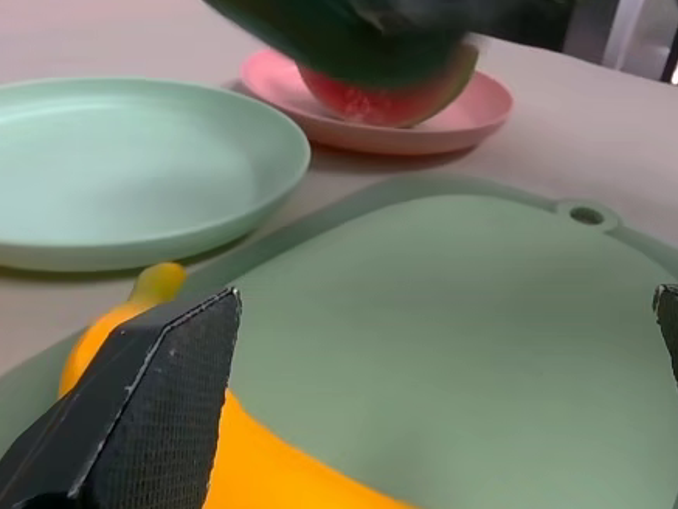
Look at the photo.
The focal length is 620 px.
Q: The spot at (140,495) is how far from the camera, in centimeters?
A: 6.8 cm.
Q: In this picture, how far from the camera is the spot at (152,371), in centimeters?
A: 7.2 cm.
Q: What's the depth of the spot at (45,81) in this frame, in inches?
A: 14.9 in.
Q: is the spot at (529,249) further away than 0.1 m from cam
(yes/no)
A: Yes.
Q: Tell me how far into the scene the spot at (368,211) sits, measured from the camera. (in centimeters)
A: 31.4 cm.
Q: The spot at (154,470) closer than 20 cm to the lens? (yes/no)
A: Yes.
